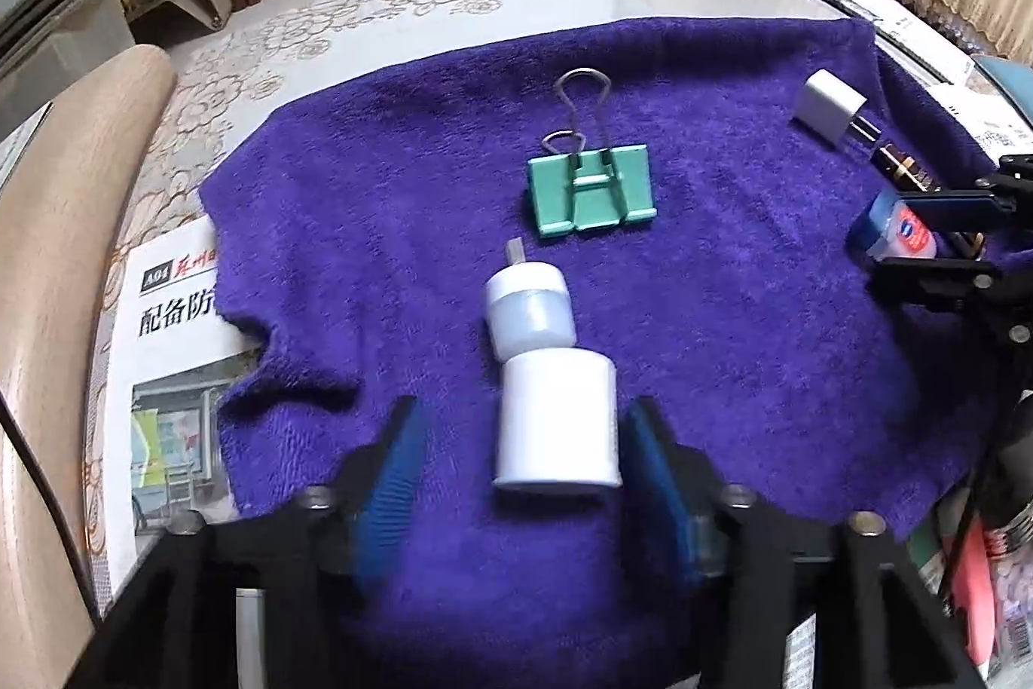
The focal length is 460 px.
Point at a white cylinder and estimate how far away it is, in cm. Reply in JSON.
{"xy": [560, 393], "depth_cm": 10.2}
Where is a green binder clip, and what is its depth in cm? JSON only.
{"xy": [585, 189], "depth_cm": 15.1}
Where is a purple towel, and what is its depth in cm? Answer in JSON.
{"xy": [367, 213], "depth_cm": 15.7}
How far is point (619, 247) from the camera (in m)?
0.15
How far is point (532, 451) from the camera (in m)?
0.10
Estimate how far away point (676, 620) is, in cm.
9.0
